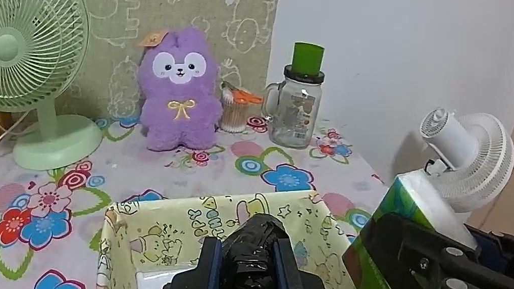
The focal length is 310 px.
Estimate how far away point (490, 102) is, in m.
0.830
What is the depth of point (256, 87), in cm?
64.4
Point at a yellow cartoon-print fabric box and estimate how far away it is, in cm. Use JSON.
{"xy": [146, 236], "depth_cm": 26.4}
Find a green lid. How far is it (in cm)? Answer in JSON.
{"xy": [306, 62], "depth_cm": 49.3}
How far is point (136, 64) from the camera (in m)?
0.557
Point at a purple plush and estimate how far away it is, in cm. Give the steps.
Pixel: (177, 74)
Edges: (142, 91), (215, 87)
Apparent size = √((215 − 142)² + (91 − 87)²) = 73 px
Actual size ≈ 12.5 cm
Depth = focal length × actual size ÷ apparent size = 310 × 12.5 ÷ 73 = 53.1 cm
